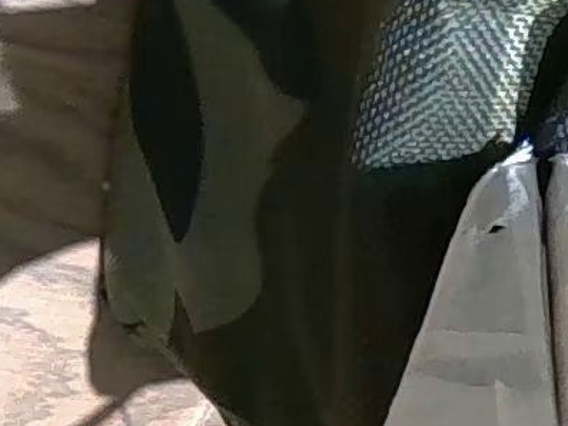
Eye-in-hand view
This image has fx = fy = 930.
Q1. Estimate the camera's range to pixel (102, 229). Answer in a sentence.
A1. The camera sees pixel (102, 229) at a depth of 227 mm.

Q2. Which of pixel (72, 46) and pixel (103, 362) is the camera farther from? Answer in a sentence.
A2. Of pixel (72, 46) and pixel (103, 362), the more remote from the camera is pixel (103, 362).

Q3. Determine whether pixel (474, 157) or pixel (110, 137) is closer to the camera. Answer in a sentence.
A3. Looking at pixel (474, 157) and pixel (110, 137), the camera sits closer to pixel (474, 157).

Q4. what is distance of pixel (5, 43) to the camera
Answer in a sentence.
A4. The distance from the camera to pixel (5, 43) is 203 mm.

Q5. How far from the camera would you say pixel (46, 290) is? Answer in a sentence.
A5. The z-distance from the camera to pixel (46, 290) is 229 mm.

